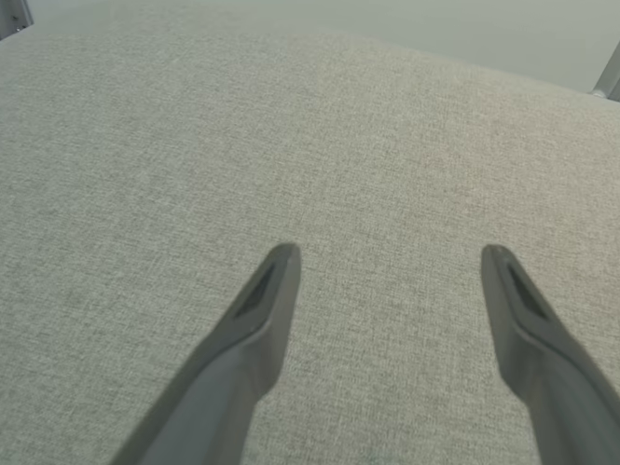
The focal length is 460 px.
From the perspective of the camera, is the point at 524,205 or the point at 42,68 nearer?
the point at 524,205

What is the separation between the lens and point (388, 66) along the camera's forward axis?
0.339 m

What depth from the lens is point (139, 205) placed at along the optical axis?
224mm

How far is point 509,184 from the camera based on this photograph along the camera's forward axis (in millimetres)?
248

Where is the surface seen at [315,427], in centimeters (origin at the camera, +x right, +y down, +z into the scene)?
(0.2, 6.9, 16.1)

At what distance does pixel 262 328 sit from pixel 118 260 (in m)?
0.136

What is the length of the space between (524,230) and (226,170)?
158mm

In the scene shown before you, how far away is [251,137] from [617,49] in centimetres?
62.3

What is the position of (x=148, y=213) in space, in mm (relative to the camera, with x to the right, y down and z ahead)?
(-73, -8, 220)

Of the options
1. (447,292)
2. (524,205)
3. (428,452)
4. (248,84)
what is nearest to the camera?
(428,452)

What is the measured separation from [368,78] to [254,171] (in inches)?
5.13

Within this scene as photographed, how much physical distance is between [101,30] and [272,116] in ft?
0.539

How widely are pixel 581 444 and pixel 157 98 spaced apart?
0.922 feet

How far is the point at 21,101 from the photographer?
11.05 inches

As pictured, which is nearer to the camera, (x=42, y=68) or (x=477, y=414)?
(x=477, y=414)

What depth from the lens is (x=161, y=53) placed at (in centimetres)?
32.6

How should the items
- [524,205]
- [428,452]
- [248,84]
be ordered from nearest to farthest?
[428,452] → [524,205] → [248,84]

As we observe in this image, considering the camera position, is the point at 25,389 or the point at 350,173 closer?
the point at 25,389

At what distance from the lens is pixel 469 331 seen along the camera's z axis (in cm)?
18.5

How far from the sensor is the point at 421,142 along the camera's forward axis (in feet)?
0.887

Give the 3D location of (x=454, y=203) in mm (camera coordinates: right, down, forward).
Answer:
(77, -15, 234)

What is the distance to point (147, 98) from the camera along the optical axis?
285 millimetres

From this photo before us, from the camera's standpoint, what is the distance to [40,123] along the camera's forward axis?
0.265 metres
